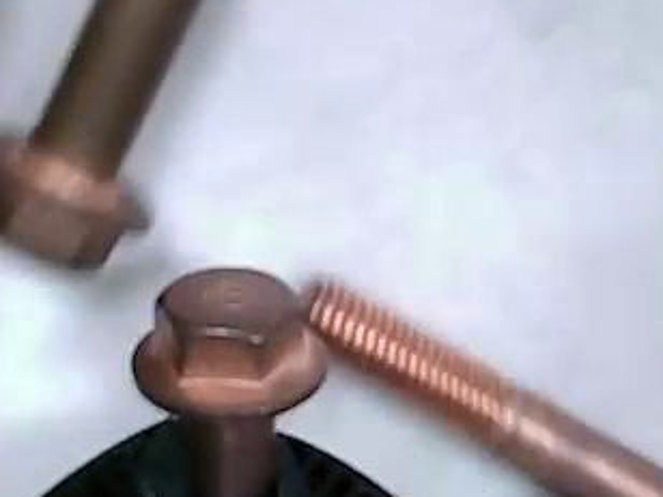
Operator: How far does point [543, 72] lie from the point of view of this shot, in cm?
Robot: 11.5 centimeters.
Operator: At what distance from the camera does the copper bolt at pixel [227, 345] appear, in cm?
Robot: 10.4 centimeters.
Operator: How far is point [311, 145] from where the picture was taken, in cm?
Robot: 11.8 centimeters.
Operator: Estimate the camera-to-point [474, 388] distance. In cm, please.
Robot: 12.4 centimeters.
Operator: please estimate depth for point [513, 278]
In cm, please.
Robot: 12.5 centimeters.
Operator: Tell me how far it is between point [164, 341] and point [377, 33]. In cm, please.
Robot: 4.2 centimeters.
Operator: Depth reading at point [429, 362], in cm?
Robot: 12.4 centimeters.
